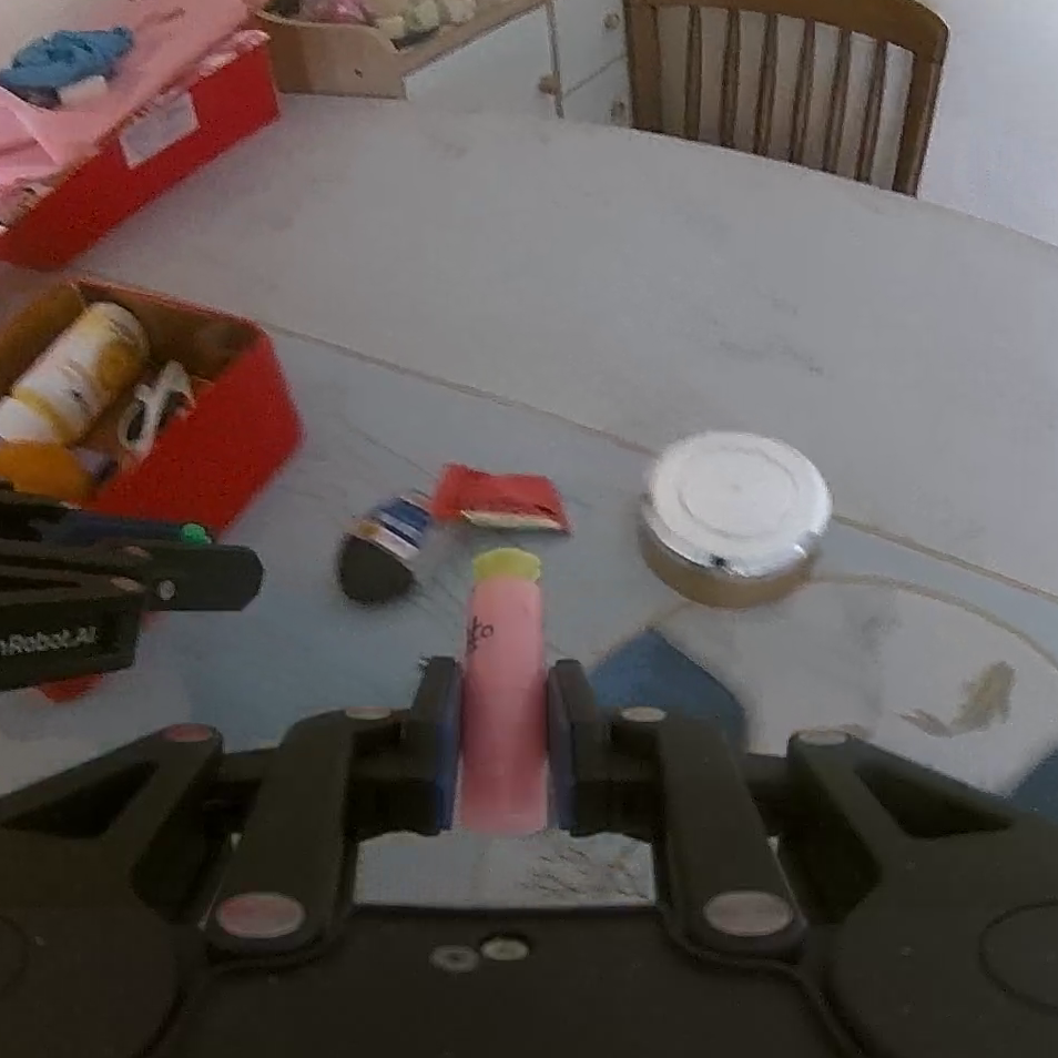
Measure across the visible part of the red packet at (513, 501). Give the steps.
Actual span ≈ 5.5 cm
Edges: (435, 491), (564, 509)
Span in the image = √((564 − 435)² + (509 − 491)²) = 130 px
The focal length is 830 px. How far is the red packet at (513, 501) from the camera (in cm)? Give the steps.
Depth = focal length × actual span ÷ span in the image = 830 × 5.5 ÷ 130 = 35.1 cm
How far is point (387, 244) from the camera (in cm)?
52.1
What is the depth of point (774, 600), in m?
0.31
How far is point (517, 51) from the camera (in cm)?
85.3
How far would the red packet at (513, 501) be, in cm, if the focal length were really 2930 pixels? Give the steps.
Depth = focal length × actual span ÷ span in the image = 2930 × 5.5 ÷ 130 = 124.0 cm
